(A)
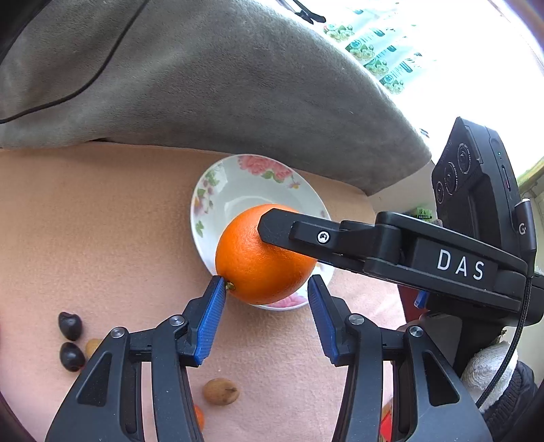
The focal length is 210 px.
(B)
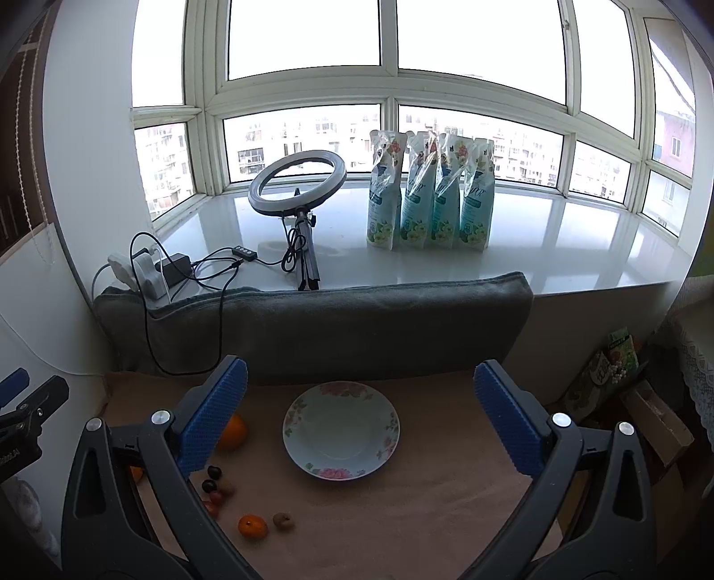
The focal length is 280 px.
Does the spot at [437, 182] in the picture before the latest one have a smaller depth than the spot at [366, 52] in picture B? yes
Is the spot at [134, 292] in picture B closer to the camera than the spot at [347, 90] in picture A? no
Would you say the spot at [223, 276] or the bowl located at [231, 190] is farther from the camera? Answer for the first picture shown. the bowl located at [231, 190]
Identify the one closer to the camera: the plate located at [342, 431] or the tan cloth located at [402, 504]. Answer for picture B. the tan cloth
